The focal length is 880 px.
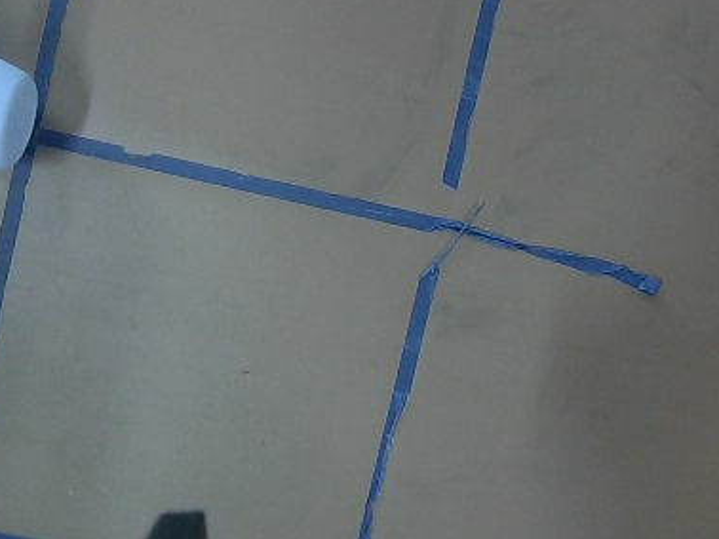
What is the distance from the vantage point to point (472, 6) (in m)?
0.501

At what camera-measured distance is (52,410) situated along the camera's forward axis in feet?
1.747

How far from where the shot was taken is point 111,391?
1.741 ft

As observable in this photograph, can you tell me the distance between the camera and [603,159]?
0.509 meters

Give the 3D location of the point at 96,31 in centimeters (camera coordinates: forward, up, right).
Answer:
(50.8, 13.7, -15.1)

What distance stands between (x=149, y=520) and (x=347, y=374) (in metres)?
0.145

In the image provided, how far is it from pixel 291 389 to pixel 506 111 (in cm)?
20.6

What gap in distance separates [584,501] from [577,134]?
21.9 centimetres

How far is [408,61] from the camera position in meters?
0.506

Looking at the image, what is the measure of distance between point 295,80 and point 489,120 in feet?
0.378

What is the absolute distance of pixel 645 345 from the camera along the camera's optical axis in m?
0.521

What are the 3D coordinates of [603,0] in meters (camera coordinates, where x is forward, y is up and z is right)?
(0.499, 0.156, 0.142)

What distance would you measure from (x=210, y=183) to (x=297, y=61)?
87 mm

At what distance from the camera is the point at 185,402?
530mm

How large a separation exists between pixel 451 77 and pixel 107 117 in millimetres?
201

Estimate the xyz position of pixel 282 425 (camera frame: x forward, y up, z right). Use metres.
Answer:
(0.531, -0.091, -0.045)

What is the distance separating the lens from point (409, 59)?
1.659 ft

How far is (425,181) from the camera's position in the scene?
513 mm
